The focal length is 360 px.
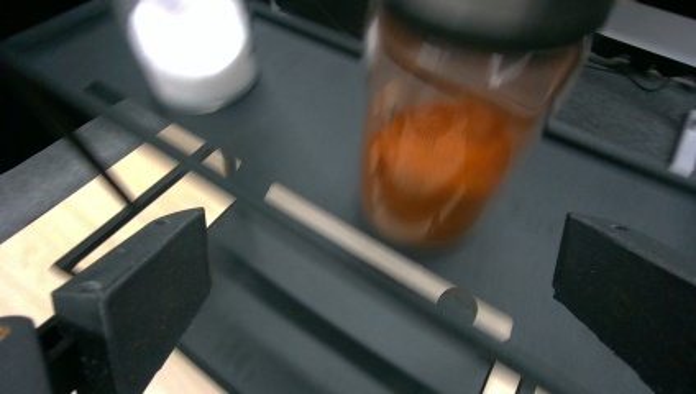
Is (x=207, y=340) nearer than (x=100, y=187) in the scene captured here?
Yes

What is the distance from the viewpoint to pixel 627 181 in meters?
0.30

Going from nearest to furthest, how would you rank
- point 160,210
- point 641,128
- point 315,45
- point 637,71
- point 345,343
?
point 315,45, point 345,343, point 160,210, point 641,128, point 637,71

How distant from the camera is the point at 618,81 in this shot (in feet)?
5.67

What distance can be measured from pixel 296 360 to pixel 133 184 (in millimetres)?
406

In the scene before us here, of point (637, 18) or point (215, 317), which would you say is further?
point (637, 18)

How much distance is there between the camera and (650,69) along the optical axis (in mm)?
1684

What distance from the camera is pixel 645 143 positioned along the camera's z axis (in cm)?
148.0

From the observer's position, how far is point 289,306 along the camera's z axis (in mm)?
466

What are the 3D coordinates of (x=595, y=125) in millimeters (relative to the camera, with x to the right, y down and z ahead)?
(1075, -309, 1537)

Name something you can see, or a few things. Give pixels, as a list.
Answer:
- white jar [192,50]
- blurred orange jar [444,155]

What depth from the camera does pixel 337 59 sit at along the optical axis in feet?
1.20

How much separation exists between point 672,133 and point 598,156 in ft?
5.57

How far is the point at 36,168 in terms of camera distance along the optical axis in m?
1.06

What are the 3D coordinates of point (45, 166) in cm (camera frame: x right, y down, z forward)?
(-91.6, -9.1, 107.3)

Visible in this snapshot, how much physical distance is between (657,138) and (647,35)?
0.51 m

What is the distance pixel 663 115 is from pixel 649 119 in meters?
0.08

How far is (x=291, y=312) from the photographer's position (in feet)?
1.51
